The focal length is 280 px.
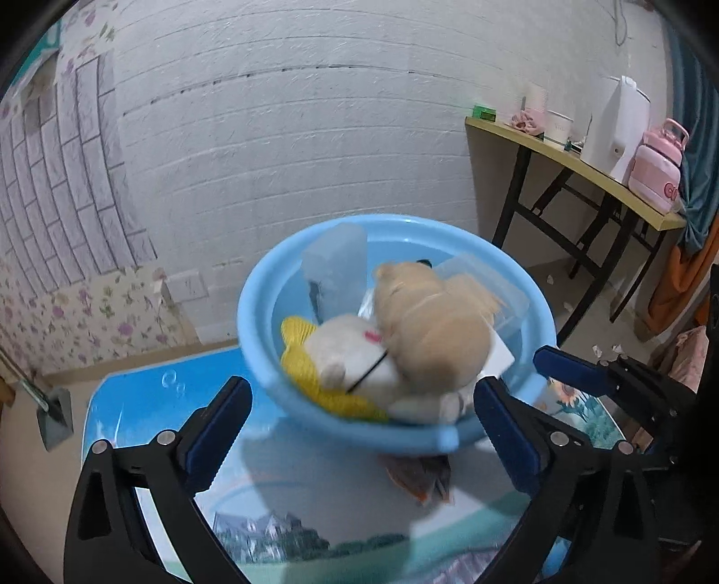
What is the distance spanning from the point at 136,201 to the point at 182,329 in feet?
1.485

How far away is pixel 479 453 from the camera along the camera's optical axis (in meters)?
0.195

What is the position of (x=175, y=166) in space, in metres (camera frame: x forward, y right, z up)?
(0.464, -0.417, 0.301)

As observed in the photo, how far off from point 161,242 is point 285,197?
1.145 feet

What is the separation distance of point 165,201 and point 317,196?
38.7 centimetres

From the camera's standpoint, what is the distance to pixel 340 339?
0.153m

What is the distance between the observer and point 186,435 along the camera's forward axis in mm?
63

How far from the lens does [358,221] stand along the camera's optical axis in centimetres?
29.2

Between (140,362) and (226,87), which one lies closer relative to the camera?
(226,87)

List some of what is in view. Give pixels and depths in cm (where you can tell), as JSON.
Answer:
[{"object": "round light-blue plastic basin", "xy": [265, 346]}, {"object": "translucent plastic cup", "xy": [335, 265], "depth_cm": 21.1}, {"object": "tan plush bear toy", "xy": [431, 332], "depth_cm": 11.7}, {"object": "dark orange-edged packet", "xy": [420, 478], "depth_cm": 15.9}, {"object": "white plush toy", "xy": [346, 351], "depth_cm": 14.5}]

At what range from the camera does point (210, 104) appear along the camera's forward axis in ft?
1.331

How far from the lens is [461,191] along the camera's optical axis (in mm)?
780

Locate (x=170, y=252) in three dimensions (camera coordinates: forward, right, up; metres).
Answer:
(0.594, -0.502, 0.126)

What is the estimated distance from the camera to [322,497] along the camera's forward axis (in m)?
0.170

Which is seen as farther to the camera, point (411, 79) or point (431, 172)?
point (431, 172)

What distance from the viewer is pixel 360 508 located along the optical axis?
0.539ft

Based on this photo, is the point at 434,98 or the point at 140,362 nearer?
the point at 434,98

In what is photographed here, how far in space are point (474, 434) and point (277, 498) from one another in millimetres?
155
